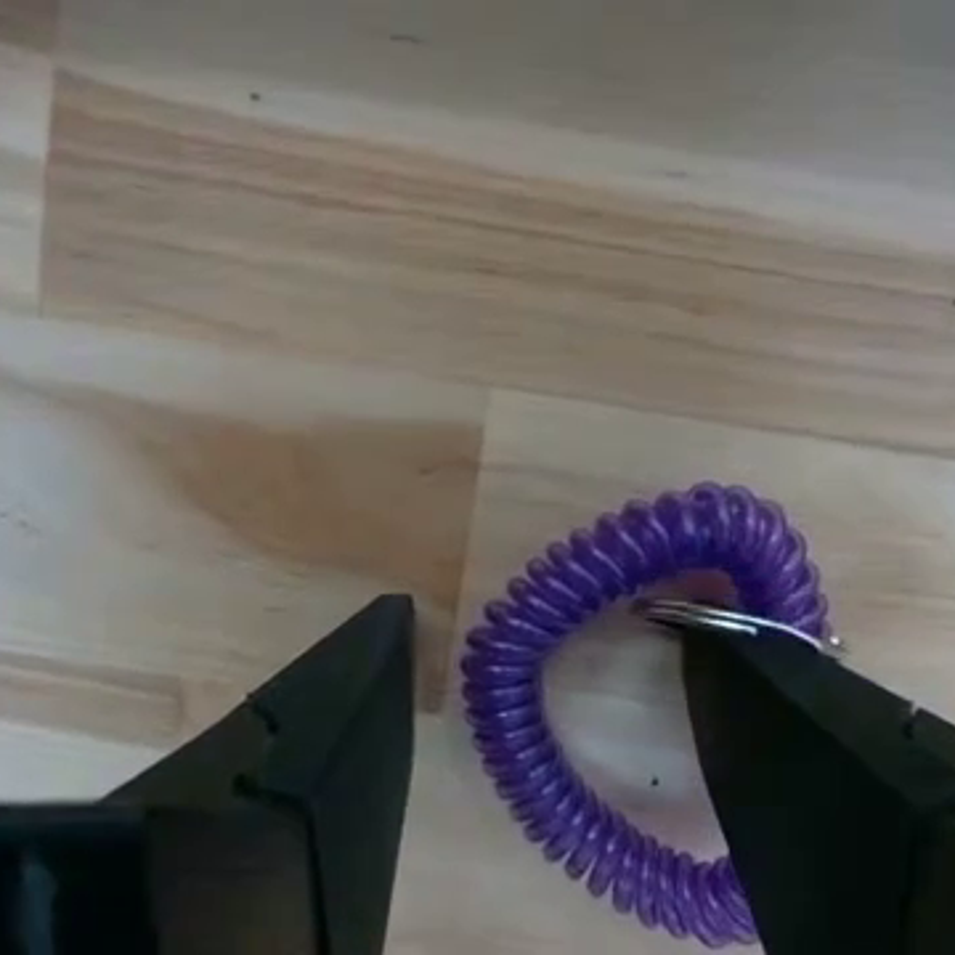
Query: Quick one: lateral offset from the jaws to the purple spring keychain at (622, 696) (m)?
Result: Right 0.009 metres
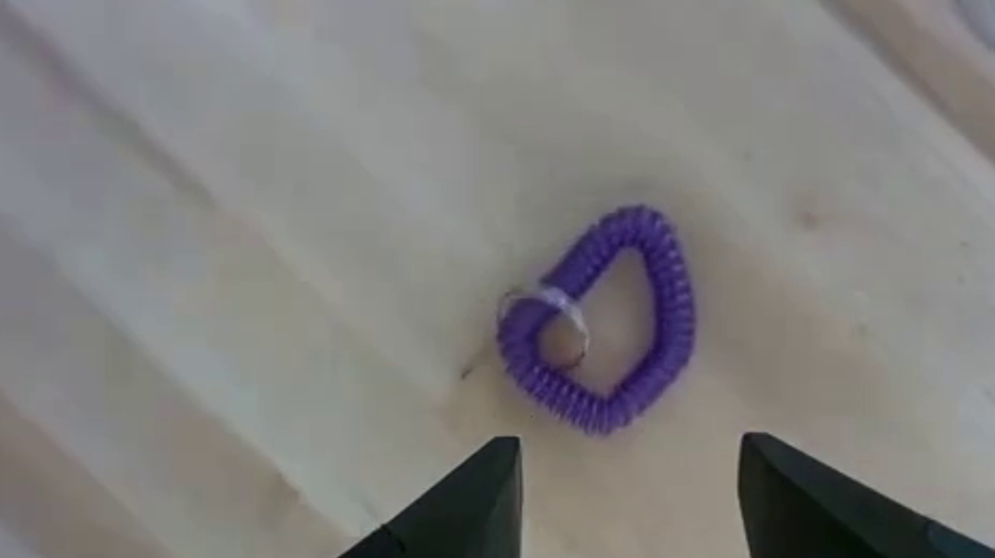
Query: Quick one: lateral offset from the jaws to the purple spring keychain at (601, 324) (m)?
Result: Left 0.005 metres
